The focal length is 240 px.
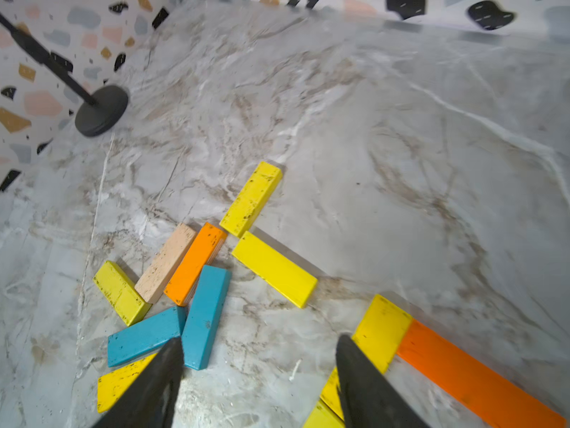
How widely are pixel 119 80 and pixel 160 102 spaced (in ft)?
0.537

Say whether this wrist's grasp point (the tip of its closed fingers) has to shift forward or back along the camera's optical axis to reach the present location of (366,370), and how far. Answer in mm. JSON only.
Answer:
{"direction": "back", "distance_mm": 17}

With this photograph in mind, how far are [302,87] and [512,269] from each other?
0.291 meters

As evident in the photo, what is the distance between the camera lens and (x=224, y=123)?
34.9 centimetres

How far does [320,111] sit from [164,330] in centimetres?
30.2

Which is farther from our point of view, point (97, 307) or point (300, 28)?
point (300, 28)

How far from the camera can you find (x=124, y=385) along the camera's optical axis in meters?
0.221

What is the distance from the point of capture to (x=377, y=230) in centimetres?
24.6

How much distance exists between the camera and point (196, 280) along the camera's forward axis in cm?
25.0

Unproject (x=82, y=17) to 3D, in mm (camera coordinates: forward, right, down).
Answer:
(455, -425, -385)

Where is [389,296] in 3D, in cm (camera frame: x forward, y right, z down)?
(22.2, 9.0, 6.7)

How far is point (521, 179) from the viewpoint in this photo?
23.8 cm

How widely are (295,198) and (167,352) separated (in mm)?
213

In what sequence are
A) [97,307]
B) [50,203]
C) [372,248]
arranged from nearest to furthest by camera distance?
[372,248] → [97,307] → [50,203]

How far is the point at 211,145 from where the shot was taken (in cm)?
33.9

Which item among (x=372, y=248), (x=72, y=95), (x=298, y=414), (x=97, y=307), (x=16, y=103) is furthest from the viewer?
(x=72, y=95)

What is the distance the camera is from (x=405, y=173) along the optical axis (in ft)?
0.860

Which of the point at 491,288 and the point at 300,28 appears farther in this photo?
the point at 300,28

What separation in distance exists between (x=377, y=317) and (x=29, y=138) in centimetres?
72.7

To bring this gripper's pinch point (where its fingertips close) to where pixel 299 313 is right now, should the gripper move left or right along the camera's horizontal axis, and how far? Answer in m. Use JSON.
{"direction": "right", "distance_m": 0.022}

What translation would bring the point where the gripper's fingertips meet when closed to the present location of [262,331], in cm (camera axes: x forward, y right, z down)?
(13.5, -1.3, 5.5)

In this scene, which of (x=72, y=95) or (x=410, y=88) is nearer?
(x=410, y=88)

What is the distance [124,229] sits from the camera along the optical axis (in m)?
0.315

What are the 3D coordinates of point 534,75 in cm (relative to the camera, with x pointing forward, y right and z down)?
(27.4, 25.3, -13.2)

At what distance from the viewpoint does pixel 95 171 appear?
1.240ft

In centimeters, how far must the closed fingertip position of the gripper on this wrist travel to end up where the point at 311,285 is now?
13.3

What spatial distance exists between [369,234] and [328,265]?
49 millimetres
